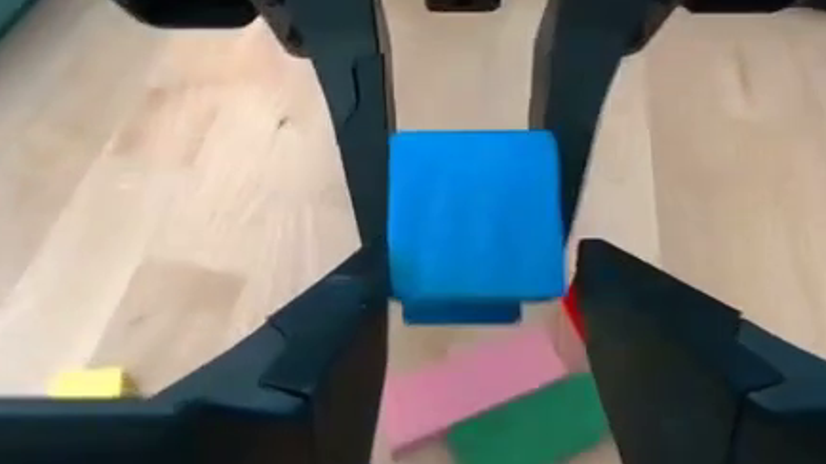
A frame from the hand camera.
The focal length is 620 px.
the small blue block at (474, 196) aperture needed: 0.029 metres
the small blue block at (474, 196) distance from lens: 0.105 metres
lens-to-pink bar at (490, 373) distance: 0.241 metres
